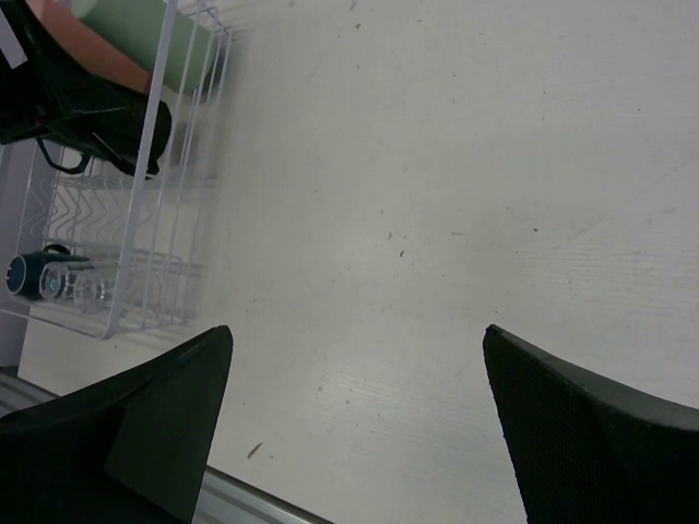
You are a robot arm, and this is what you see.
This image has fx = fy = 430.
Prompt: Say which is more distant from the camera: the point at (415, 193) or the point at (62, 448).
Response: the point at (415, 193)

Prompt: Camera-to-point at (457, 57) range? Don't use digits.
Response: fifteen inches

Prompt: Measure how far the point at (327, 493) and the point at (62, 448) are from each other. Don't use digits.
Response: fifteen inches

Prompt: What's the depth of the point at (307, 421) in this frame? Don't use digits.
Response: sixteen inches

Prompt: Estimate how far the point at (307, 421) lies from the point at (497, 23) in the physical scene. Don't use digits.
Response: sixteen inches

